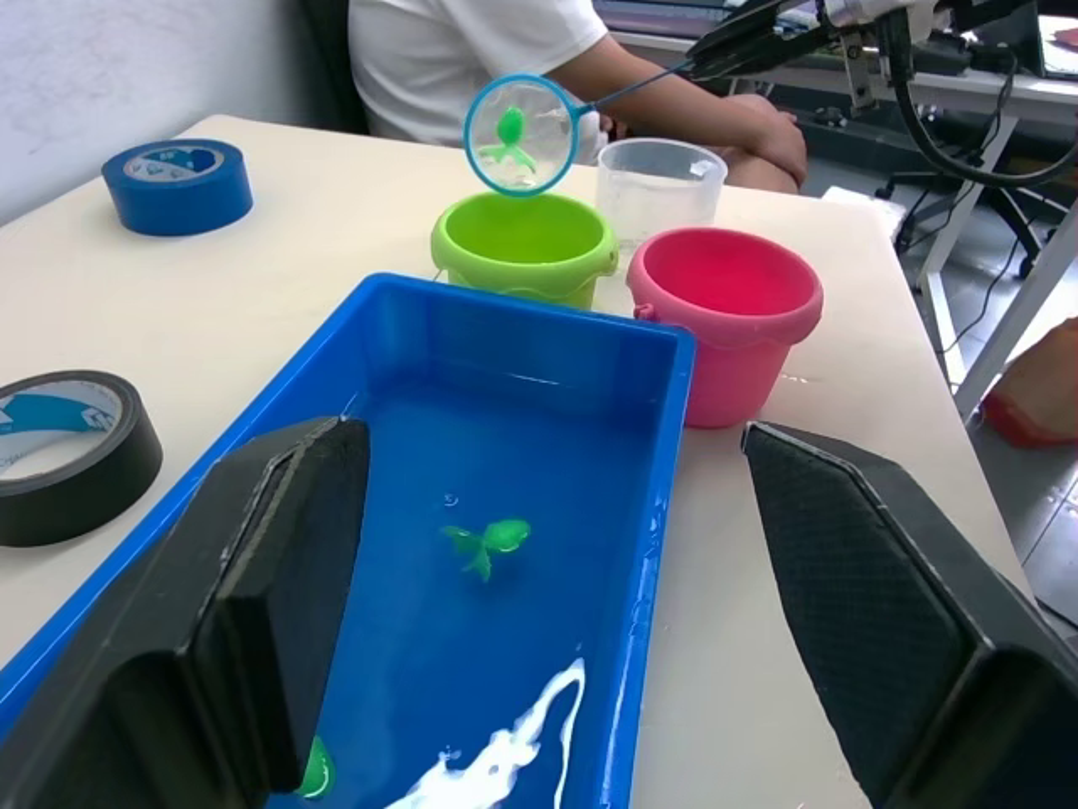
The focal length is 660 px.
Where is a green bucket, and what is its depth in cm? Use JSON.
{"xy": [529, 243], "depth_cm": 44.2}
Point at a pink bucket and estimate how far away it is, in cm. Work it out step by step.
Location: (747, 295)
Edge pixels: (693, 227), (771, 390)
Size in the image = √((771 - 693)² + (390 - 227)²) = 181 px
Physical size ≈ 11.1 cm
Distance = focal length × physical size / size in the image = 660 × 11.1 / 181 = 40.5 cm
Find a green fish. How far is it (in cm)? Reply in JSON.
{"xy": [502, 535], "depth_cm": 29.2}
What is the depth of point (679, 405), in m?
0.282
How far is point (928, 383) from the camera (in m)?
0.433
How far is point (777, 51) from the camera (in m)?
0.369
